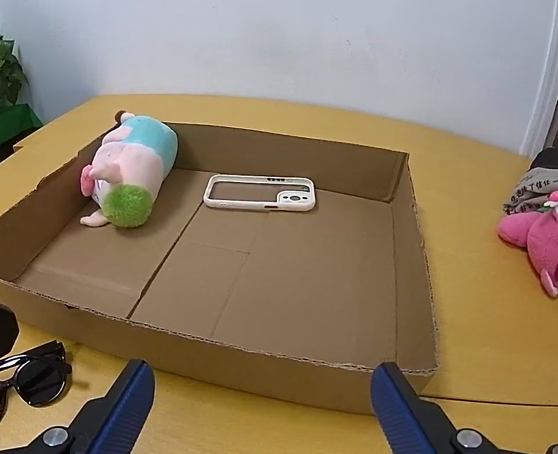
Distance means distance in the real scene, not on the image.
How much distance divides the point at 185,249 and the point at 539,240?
0.461 meters

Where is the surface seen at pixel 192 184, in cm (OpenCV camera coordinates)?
(-12.4, -6.3, 50.5)

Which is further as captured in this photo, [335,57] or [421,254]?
[335,57]

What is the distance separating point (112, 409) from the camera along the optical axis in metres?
0.077

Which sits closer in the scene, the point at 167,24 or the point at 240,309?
the point at 240,309

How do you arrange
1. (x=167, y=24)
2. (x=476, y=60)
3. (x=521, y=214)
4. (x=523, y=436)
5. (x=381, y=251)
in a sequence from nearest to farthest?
(x=523, y=436) → (x=381, y=251) → (x=521, y=214) → (x=476, y=60) → (x=167, y=24)

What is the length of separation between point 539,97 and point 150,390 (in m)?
1.082

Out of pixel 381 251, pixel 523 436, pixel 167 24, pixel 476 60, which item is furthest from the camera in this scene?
pixel 167 24

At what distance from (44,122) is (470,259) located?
134.7 centimetres

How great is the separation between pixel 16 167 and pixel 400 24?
3.035 feet

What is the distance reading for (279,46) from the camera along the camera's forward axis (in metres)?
0.838

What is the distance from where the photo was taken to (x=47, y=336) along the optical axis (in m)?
0.285

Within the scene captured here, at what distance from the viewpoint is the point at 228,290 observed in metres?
0.348

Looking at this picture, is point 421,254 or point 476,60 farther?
point 476,60

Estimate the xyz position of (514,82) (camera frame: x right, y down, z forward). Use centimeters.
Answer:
(62.6, -40.6, 74.7)

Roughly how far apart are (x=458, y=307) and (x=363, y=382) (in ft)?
0.678

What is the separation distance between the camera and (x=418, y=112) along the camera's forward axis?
34.23 inches

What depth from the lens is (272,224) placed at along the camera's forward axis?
44.2cm

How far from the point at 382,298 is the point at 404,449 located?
284 millimetres

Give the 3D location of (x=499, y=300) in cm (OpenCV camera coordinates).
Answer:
(27.1, 8.1, 37.0)

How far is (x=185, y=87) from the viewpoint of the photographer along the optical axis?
94.1 cm

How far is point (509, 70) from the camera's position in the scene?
73.4 cm

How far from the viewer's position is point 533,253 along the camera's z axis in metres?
0.405
